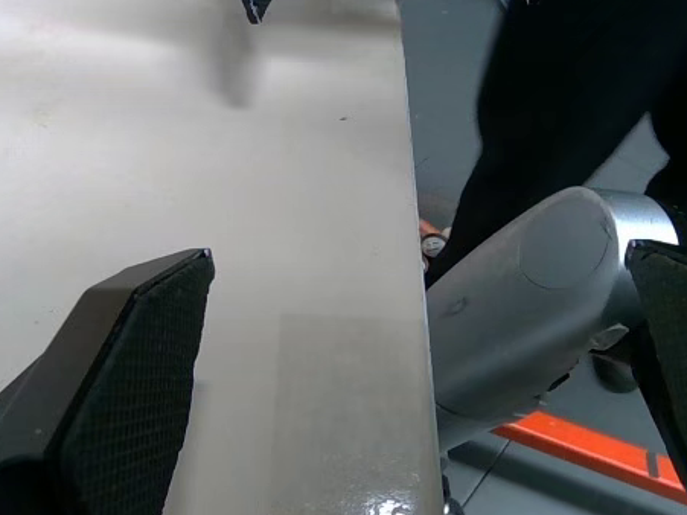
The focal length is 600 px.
Question: how about pixel 352,508, is it farther than 2.7in from the camera
Write 1 for yes and 0 for no.
Answer: 1

Question: how about pixel 309,113, is it farther than 10in from the camera
Write 1 for yes and 0 for no.
Answer: 0

Question: how about pixel 671,268, is it farther than 1in from the camera
Write 1 for yes and 0 for no.
Answer: 1

Question: how about pixel 6,162, is it farther than 3in from the camera
Write 1 for yes and 0 for no.
Answer: 1

Question: how about pixel 571,502, is it farther than 10in from the camera
Write 1 for yes and 0 for no.
Answer: 1

Question: how about pixel 70,331, is it farther than 5in from the camera
Write 1 for yes and 0 for no.
Answer: 0

